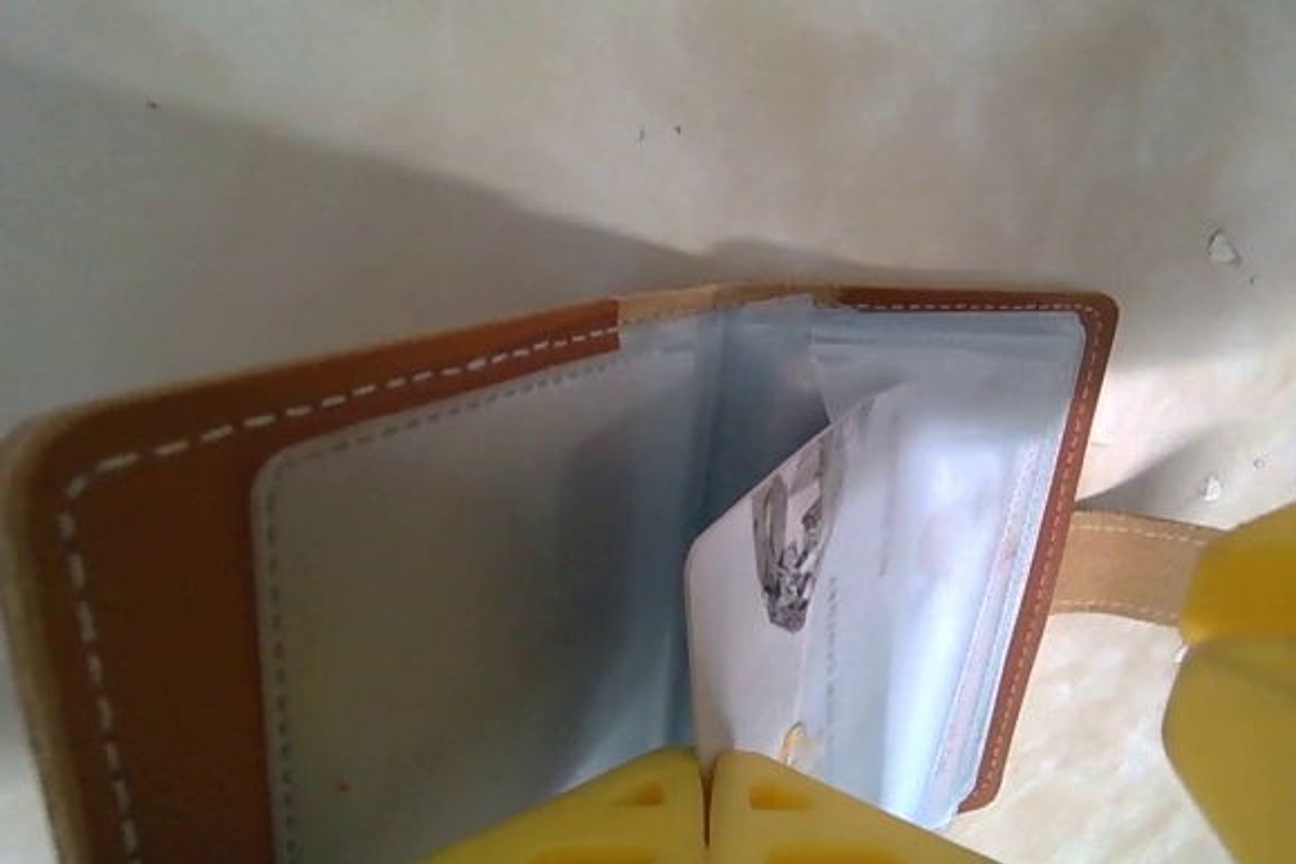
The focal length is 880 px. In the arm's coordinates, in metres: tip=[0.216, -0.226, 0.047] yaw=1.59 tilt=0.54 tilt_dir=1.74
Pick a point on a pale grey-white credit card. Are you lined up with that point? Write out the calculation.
Pale grey-white credit card: at (768, 605)
Spot straight below the gripper: (596, 665)
Gap right in the picture ≈ 0.012 m
Gap up in the picture ≈ 0.017 m
Picture right, in the arm's axes = (cos(yaw), sin(yaw)) = (cos(1.59), sin(1.59)) = (-0.019, 1.000)
Picture up, in the arm's axes = (-sin(yaw), cos(yaw)) = (-1.000, -0.019)
Move = gap right × picture right + gap up × picture up = 0.012 × (-0.019, 1.000) + 0.017 × (-1.000, -0.019) = (-0.017, 0.012) m
Target = tip + move = (0.216, -0.226) + (-0.017, 0.012) = (0.199, -0.214) m
Length of the move = √((-0.017)² + 0.012²) = 0.021 m
Lined up (within 0.02 m)? 0.021 ≥ 0.02, so no
